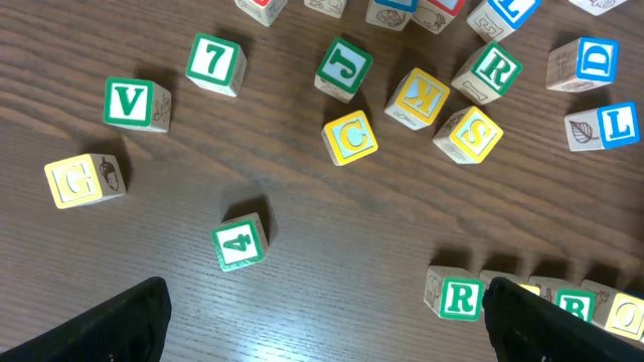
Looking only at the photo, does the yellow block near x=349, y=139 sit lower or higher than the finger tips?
In the photo, the yellow block near x=349, y=139 appears higher than the finger tips.
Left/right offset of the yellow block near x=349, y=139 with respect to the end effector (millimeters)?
Something like 18 mm to the right.
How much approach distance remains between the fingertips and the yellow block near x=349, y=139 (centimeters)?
14.1 cm from the fingertips.
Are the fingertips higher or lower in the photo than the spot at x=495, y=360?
In the photo, the fingertips appear higher than the spot at x=495, y=360.
